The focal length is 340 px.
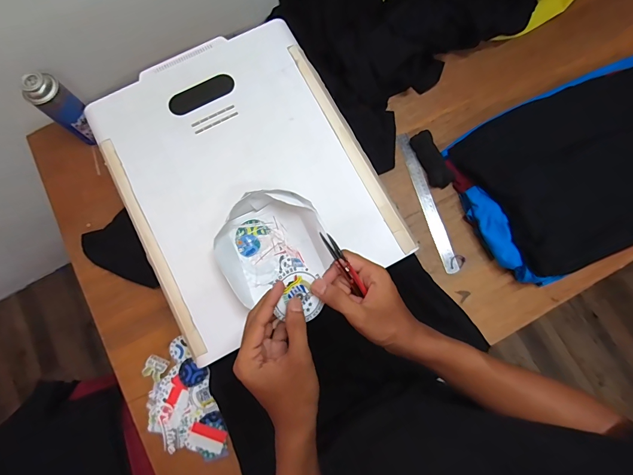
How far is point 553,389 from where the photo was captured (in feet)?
1.220

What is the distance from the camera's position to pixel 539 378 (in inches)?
14.79

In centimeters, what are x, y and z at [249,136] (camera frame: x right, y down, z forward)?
(-11.7, -17.6, 60.0)

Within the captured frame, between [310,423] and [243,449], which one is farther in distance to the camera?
[243,449]

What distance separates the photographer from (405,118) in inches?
31.29

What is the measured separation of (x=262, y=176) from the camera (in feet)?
1.935

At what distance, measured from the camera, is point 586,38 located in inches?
33.07

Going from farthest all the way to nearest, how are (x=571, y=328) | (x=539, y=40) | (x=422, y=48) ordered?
(x=571, y=328) > (x=539, y=40) > (x=422, y=48)

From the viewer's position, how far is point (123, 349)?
2.236 feet

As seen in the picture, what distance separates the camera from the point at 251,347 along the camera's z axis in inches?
13.54

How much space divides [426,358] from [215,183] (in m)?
0.430

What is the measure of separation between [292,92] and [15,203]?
1.196 metres

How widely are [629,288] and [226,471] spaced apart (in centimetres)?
171.2

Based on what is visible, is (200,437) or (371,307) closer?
(371,307)

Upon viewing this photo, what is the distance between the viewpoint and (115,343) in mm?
680

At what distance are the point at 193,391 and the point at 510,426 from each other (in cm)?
53.6

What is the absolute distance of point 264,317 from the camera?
0.350m

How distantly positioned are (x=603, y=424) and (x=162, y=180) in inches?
26.49

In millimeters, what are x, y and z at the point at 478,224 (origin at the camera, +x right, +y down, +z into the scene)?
(333, -26, 709)

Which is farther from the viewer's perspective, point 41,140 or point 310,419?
point 41,140

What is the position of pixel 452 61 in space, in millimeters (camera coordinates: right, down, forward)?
(322, -416, 814)

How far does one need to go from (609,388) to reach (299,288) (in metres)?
1.686

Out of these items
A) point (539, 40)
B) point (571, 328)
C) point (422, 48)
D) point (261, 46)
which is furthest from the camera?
point (571, 328)
